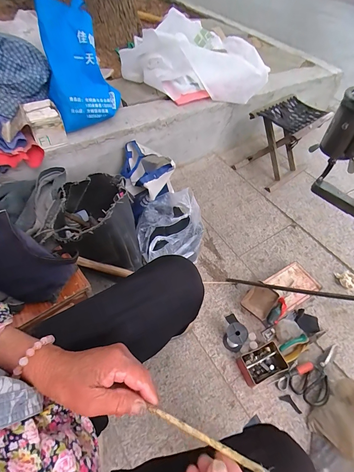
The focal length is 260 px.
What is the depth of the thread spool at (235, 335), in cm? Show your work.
Edge pixels: (242, 324), (227, 349)
True size: about 8.4 cm
Apparent size = sqrt((242 - 227)^2 + (349 - 324)^2) = 29 px
Depth = focal length * true size / apparent size = 260 * 8.4 / 29 = 75.3 cm
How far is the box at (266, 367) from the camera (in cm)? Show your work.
Edge pixels: (242, 376), (283, 357)
True size: about 12.6 cm
Apparent size = sqrt((283 - 242)^2 + (376 - 357)^2) = 45 px
Depth = focal length * true size / apparent size = 260 * 12.6 / 45 = 72.8 cm
